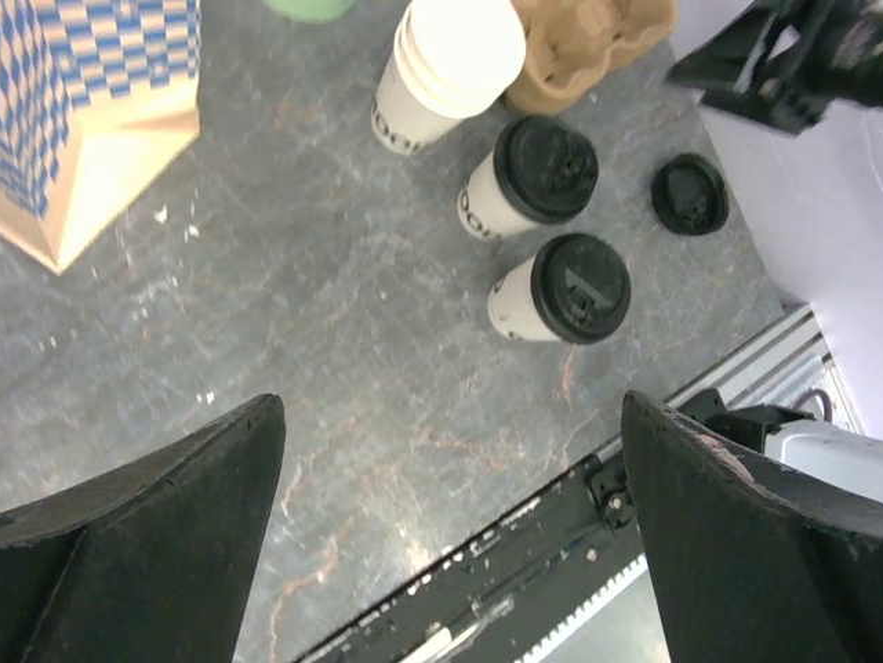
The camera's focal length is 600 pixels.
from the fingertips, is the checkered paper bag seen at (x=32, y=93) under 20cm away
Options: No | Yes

No

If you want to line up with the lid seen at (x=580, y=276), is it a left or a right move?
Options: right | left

right

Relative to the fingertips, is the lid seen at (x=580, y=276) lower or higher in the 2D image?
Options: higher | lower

higher

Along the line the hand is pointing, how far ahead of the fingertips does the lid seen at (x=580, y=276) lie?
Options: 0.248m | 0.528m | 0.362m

0.248m

